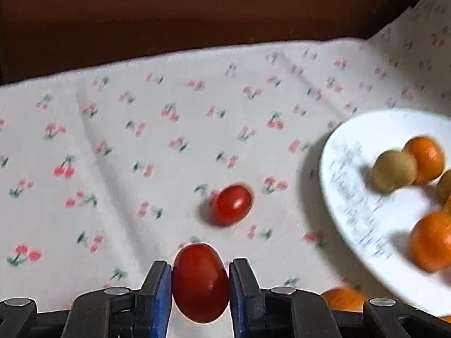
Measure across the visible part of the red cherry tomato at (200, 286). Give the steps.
Actual size ≈ 2.7 cm
Opposite edges: (200, 243), (200, 323)
Size in the image = 323 - 243 = 80 px
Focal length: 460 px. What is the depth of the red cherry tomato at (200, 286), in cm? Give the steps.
Depth = focal length × actual size / size in the image = 460 × 2.7 / 80 = 15.5 cm
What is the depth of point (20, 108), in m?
0.304
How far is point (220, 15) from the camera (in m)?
0.410
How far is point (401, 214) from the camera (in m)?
0.271
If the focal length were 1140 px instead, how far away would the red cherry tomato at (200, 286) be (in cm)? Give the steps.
Depth = focal length × actual size / size in the image = 1140 × 2.7 / 80 = 38.5 cm
